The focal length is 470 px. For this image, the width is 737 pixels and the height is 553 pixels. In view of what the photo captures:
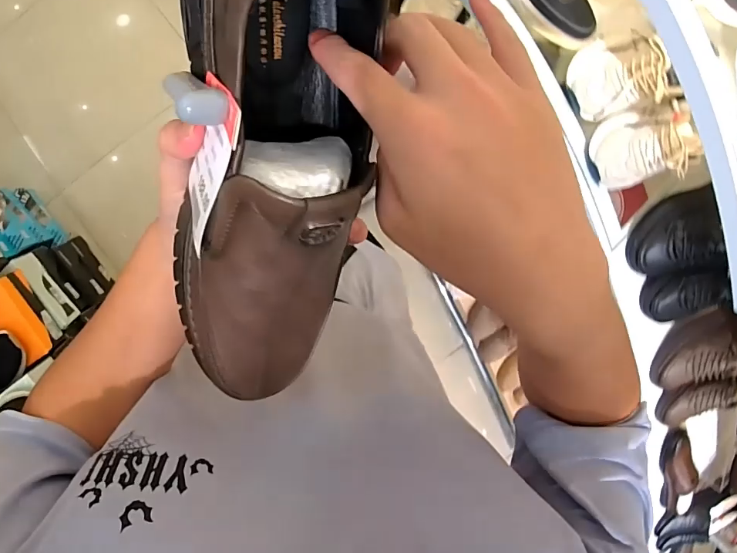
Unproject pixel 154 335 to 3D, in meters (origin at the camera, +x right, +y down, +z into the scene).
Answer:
(-0.142, 0.041, 0.292)

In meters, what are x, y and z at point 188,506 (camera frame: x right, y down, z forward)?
(-0.081, 0.113, 0.199)

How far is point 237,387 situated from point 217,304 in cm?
6.1

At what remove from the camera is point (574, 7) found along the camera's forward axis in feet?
1.824

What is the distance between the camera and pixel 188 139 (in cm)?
19.5

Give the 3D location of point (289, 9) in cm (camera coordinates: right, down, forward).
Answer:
(-2.9, -12.7, 19.8)

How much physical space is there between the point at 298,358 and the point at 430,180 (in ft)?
0.453

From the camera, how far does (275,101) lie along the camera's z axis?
0.220 meters

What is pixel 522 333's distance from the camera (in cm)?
19.0

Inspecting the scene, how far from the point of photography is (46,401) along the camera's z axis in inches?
10.59

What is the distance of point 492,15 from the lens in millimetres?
197

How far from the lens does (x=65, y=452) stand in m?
0.250

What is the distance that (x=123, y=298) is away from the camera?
281 mm

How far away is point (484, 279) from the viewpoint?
18.0cm
